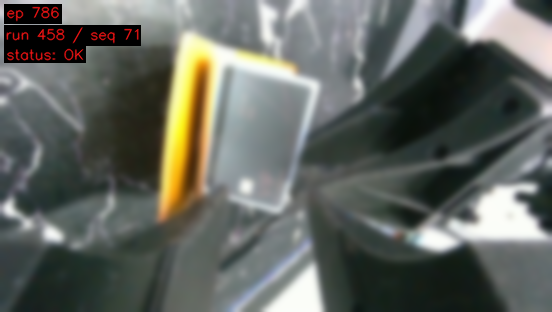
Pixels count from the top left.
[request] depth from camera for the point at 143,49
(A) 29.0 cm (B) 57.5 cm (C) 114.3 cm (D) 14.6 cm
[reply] (D)
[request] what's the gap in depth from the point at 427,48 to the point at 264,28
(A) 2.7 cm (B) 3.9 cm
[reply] (B)
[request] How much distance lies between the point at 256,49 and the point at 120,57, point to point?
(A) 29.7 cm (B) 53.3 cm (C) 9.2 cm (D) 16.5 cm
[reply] (C)
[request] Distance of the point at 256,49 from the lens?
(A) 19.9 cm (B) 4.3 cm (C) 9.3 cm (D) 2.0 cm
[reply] (A)
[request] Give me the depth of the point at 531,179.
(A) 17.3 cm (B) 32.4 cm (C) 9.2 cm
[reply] (A)
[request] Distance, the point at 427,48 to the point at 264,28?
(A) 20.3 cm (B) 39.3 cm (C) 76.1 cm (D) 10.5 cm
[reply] (D)
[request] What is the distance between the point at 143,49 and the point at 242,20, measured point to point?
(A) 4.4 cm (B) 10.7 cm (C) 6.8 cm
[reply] (C)
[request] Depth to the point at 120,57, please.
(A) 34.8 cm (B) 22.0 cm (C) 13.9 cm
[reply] (C)
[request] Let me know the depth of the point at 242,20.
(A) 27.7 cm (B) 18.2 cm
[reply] (B)
